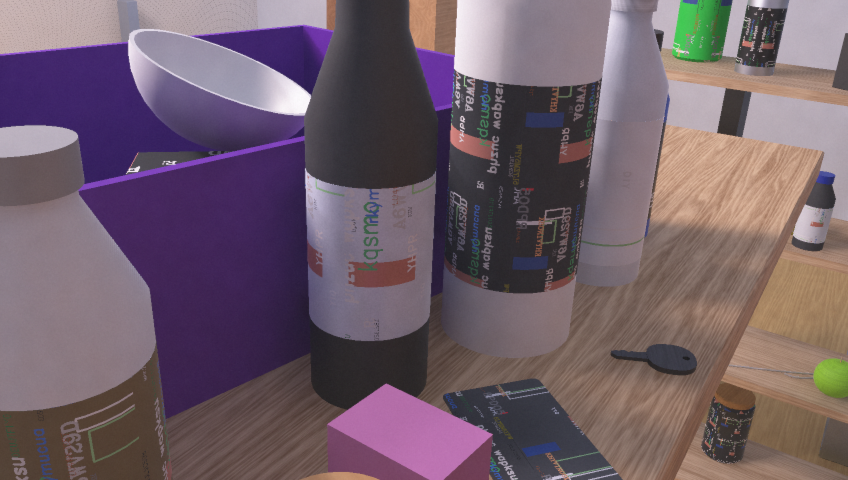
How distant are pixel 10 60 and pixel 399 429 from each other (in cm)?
42.8

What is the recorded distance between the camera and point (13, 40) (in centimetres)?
289.3

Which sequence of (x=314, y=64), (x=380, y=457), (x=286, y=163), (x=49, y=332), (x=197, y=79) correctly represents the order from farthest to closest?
(x=314, y=64) → (x=197, y=79) → (x=286, y=163) → (x=380, y=457) → (x=49, y=332)

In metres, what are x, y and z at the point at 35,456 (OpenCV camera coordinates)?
(-0.107, 0.060, 0.211)

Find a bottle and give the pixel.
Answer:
[623,147]

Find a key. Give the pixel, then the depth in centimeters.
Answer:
(662, 358), 42.0 centimeters

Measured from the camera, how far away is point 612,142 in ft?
1.529

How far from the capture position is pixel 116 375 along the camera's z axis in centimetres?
21.6

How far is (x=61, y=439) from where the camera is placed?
0.211 m

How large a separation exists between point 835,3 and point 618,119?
7.909 ft

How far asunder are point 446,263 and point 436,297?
0.058 metres

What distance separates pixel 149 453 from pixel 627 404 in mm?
240

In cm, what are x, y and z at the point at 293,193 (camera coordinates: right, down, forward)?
(-6.4, -2.3, 37.5)

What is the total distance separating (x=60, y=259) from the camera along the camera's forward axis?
204mm

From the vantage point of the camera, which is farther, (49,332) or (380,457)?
(380,457)

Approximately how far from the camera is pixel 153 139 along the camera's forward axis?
0.632 m

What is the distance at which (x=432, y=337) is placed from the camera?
0.438 m

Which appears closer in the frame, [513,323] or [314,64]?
[513,323]

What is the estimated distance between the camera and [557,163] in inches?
14.89
